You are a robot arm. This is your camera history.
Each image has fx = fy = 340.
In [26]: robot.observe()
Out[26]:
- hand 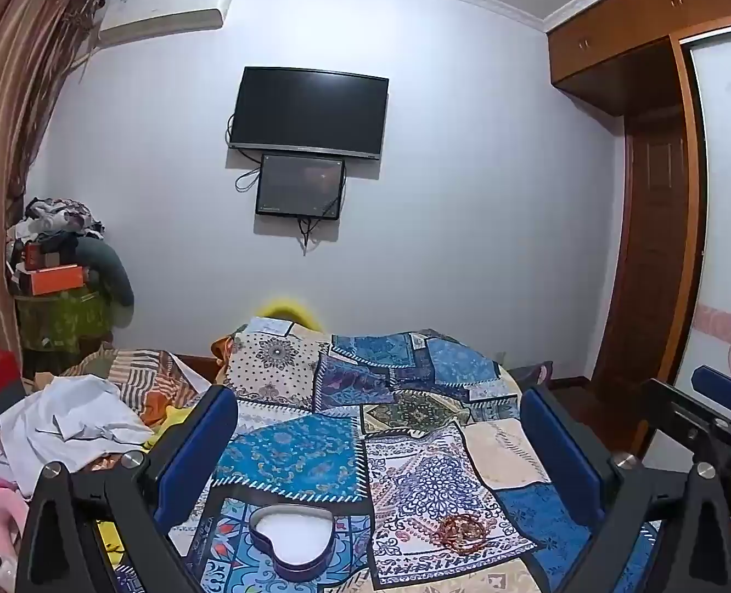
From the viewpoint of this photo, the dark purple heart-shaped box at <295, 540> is 0.3m away.
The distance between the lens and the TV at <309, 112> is 1.4m.
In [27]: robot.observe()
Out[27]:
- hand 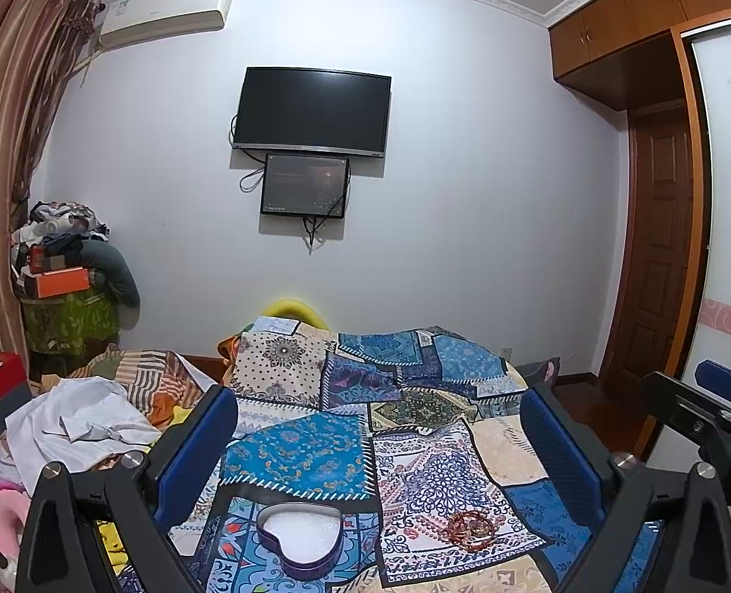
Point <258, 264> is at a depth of 1.6m.
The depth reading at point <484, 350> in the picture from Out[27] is 1.0m.
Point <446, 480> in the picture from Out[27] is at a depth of 0.4m.
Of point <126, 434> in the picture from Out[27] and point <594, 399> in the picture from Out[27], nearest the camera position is point <126, 434> in the picture from Out[27].
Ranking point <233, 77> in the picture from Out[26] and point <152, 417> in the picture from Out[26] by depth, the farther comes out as point <233, 77> in the picture from Out[26].
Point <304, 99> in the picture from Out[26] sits 1.4m from the camera.
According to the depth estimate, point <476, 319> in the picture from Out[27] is 1.8m from the camera.
